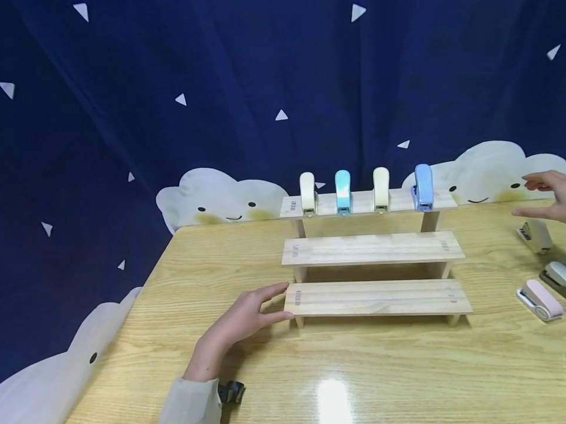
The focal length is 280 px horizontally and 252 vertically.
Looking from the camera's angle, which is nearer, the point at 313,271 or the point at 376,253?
the point at 376,253

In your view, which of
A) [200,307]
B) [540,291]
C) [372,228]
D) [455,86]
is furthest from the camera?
[372,228]

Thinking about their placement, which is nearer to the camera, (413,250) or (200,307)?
(413,250)

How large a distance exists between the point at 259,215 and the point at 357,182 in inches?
10.62

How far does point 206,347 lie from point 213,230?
41.8 centimetres

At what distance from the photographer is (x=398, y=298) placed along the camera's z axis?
0.45 metres

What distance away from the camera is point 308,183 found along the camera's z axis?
0.48 metres

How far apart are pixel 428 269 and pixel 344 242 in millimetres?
202

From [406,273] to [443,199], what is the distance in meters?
0.18

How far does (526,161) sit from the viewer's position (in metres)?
0.55

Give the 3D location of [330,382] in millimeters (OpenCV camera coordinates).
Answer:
(72, 282, 415)

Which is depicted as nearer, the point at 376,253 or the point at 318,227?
the point at 376,253

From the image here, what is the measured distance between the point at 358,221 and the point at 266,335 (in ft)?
1.18

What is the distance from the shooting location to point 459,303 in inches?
16.57

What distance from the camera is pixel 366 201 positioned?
484mm

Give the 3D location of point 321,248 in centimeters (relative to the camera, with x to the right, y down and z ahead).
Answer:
(6.7, 7.0, 48.4)

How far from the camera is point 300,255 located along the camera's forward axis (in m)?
0.48

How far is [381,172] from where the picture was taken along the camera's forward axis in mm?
455

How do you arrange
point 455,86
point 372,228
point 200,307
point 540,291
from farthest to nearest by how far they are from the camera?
point 372,228
point 200,307
point 455,86
point 540,291

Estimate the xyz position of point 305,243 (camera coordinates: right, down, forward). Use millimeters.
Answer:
(41, 63, 506)

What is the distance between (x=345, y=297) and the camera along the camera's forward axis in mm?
468

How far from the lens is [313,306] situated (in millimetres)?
467

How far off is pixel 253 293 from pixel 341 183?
244mm
